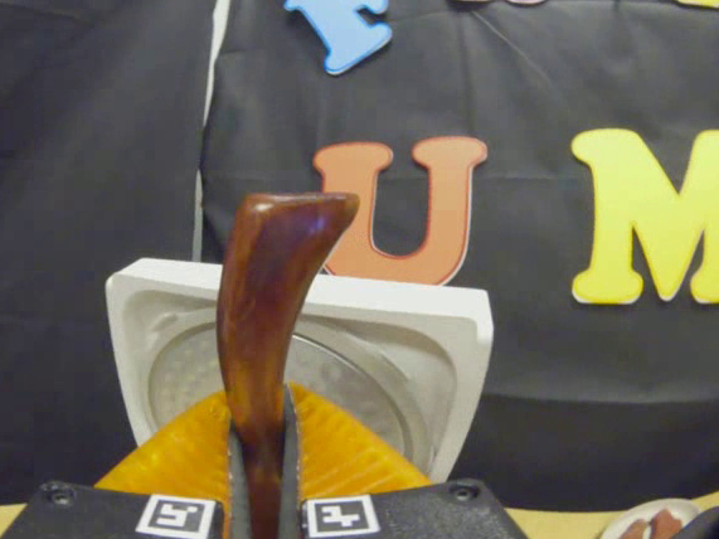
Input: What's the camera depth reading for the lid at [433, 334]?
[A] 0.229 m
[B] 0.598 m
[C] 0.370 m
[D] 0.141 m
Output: [D]
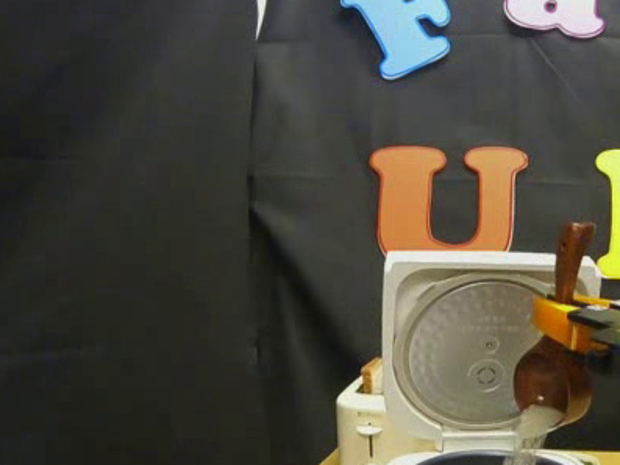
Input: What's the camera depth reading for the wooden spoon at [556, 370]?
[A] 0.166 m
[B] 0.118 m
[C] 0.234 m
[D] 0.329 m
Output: [D]
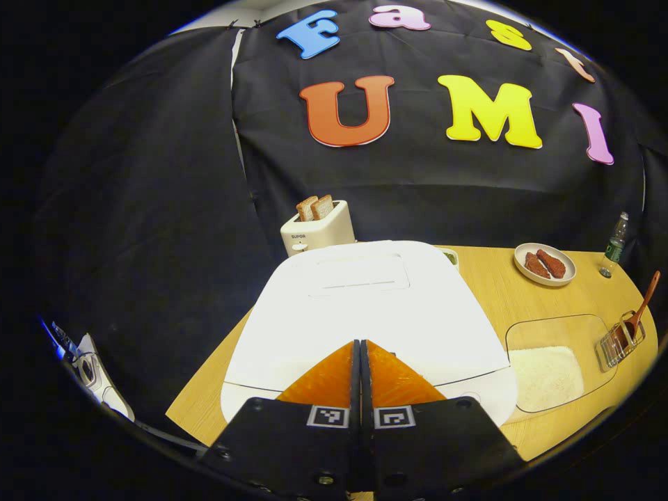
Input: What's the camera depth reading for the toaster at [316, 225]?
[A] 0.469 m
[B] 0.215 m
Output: [A]
